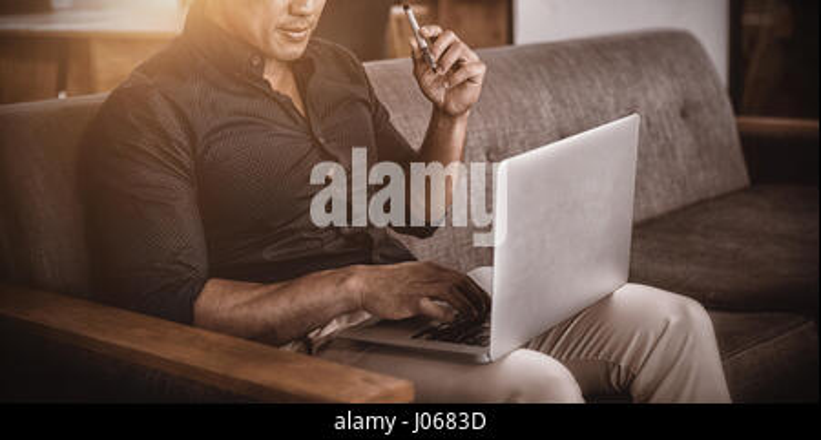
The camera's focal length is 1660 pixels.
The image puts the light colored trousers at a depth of 2.51m.
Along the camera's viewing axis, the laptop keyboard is 2.37m out.
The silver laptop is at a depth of 2.22m.
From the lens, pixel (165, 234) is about 2.30m away.
